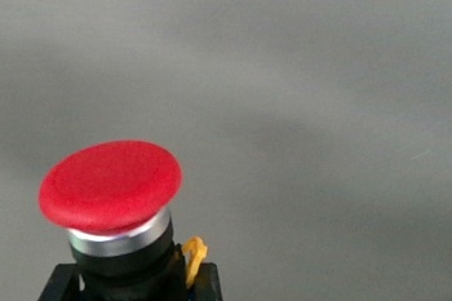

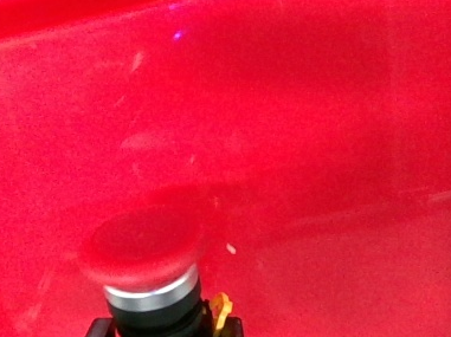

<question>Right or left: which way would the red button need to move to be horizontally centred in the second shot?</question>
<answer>Right.</answer>
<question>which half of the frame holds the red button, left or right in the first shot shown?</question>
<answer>Left.</answer>
